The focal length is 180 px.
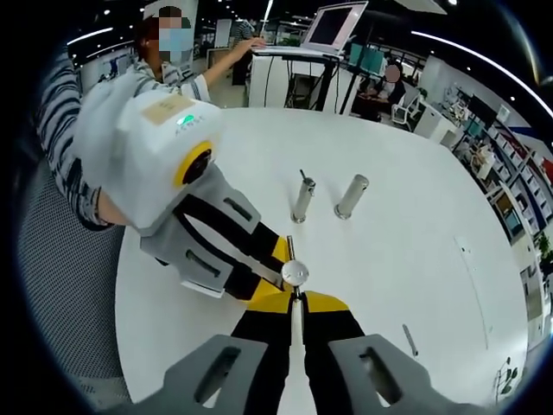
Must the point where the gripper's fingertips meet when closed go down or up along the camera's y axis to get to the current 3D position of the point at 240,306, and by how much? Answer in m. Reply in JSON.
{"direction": "down", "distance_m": 0.029}

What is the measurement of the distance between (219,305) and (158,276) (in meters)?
0.077

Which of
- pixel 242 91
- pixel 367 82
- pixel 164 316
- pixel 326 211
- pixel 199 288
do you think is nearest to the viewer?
pixel 199 288

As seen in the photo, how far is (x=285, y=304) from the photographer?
9.1 centimetres

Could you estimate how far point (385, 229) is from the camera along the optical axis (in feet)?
0.787

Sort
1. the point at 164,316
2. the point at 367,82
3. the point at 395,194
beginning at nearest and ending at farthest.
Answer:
the point at 164,316 → the point at 395,194 → the point at 367,82

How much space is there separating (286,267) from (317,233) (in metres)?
0.104

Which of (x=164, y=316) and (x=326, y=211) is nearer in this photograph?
(x=164, y=316)

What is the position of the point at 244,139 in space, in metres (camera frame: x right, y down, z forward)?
(-0.080, -0.134, 0.319)

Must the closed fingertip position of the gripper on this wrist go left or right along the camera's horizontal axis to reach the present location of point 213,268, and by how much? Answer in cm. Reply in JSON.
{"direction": "left", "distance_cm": 5.3}

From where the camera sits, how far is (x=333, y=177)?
28.9 cm

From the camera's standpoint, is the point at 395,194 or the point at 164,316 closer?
the point at 164,316

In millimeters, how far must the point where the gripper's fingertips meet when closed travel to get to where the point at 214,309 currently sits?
84

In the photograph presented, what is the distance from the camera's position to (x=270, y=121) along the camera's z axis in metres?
0.379

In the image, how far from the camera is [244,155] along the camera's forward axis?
0.948ft

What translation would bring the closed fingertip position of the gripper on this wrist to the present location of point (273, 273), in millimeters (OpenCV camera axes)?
(-19, 2, 54)

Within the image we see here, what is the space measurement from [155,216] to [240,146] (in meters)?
0.258

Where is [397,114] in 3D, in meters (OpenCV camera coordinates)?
(1.384, -1.226, 1.780)

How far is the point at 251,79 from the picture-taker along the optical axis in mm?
1484

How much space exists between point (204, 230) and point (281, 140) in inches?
8.84

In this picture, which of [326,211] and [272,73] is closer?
[326,211]

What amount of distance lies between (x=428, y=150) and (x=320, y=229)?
2.032 ft

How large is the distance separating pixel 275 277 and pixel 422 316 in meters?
0.205

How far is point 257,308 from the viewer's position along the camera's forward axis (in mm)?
84

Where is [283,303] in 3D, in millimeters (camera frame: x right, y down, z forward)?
(-2, 51, 92)

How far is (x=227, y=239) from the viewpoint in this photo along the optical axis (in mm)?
144

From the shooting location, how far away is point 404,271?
20.2cm
